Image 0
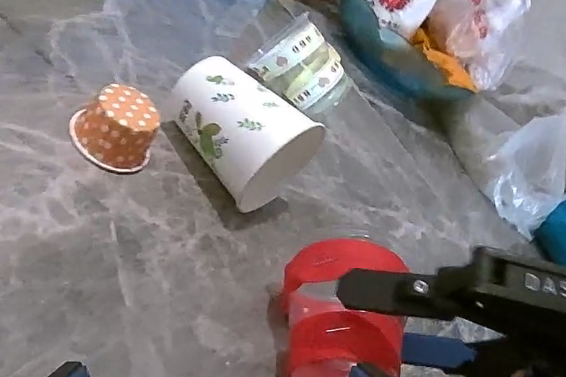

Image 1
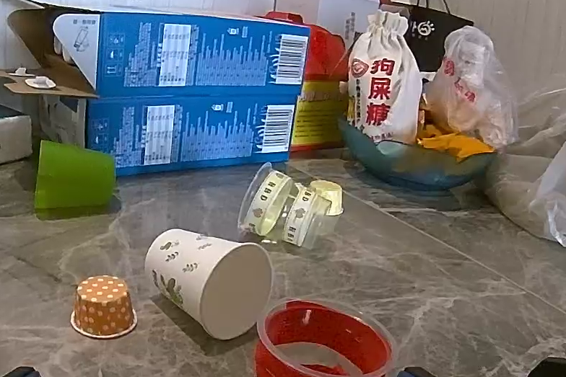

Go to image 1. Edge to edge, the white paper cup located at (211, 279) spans 62 millimeters.
